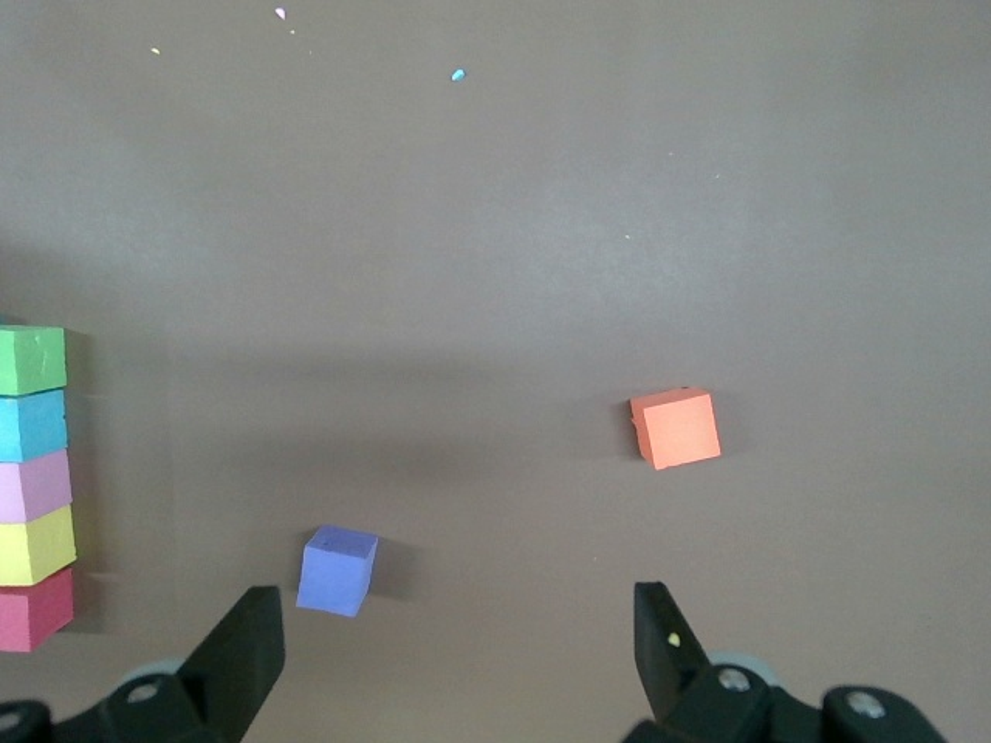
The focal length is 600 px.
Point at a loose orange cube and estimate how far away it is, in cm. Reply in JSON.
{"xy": [675, 427], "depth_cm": 53.9}
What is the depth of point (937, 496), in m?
0.601
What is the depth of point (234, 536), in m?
0.626
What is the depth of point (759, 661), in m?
0.629
